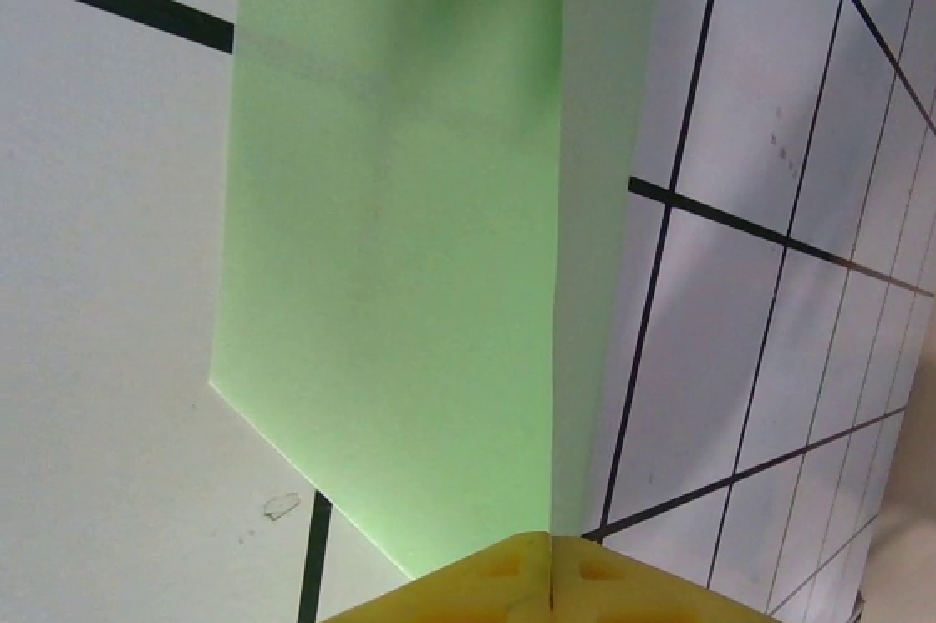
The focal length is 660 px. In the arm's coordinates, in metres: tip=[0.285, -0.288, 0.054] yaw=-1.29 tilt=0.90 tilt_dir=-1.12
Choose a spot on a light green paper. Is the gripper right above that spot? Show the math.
Light green paper: pixel (403, 169)
Going straight down, the gripper lands at: (357, 470)
Offset right in the image: about 0.014 m
Offset up in the image: about 0.051 m
Image right, in the arm's axes = (cos(yaw), sin(yaw)) = (cos(-1.29), sin(-1.29)) = (0.277, -0.961)
Image up, in the arm's axes = (-sin(yaw), cos(yaw)) = (0.961, 0.277)
Move = offset right * image right + offset up * image up = 0.014 * (0.277, -0.961) + 0.051 * (0.961, 0.277) = (0.053, 0.001) m
New position = tip + move = (0.285, -0.288) + (0.053, 0.001) = (0.338, -0.287) m
Length of the move = sqrt(0.053^2 + 0.001^2) = 0.053 m
Lined up (within 0.02 m)? 0.053 >= 0.02, so no
